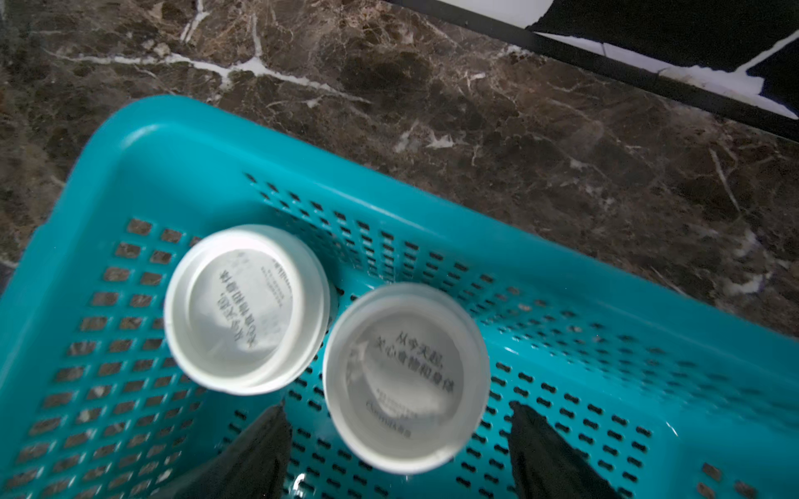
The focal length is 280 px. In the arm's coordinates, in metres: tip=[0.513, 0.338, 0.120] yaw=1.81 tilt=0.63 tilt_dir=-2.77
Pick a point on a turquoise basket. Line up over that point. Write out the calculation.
Turquoise basket: at (302, 173)
Going straight down, the gripper lands at: (402, 396)
Error right in the image ≈ -0.034 m
Error up in the image ≈ 0.077 m
Image right, in the arm's axes = (cos(yaw), sin(yaw)) = (cos(1.81), sin(1.81)) = (-0.237, 0.972)
Image up, in the arm's axes = (-sin(yaw), cos(yaw)) = (-0.972, -0.237)
Move = error right * image right + error up * image up = -0.034 * (-0.237, 0.972) + 0.077 * (-0.972, -0.237) = (-0.067, -0.051) m
New position = tip + move = (0.513, 0.338) + (-0.067, -0.051) = (0.446, 0.287) m
Distance to move = sqrt((-0.067)^2 + (-0.051)^2) = 0.084 m
Lined up already (within 0.02 m)? 0.084 >= 0.02, so no
